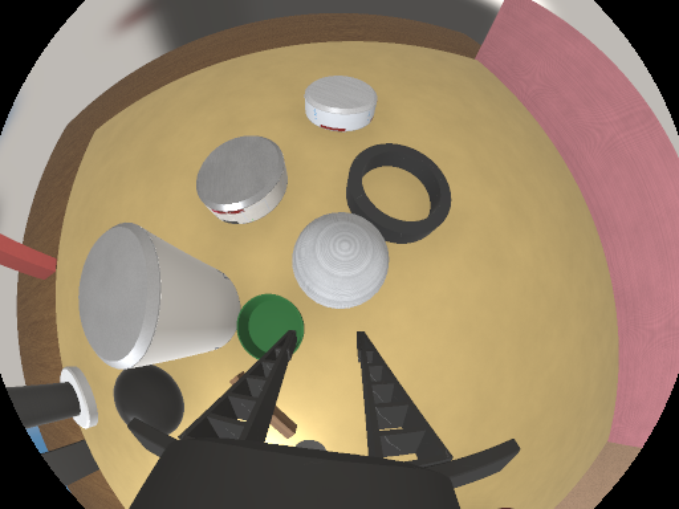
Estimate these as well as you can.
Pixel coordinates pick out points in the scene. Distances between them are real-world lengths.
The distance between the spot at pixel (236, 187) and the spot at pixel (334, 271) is 4.4 inches.
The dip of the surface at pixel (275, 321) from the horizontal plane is 0 degrees.
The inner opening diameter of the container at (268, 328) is 1.9 inches.
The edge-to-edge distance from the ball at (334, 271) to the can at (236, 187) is 1.8 inches.
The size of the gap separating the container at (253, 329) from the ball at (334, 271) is 0.5 inches.
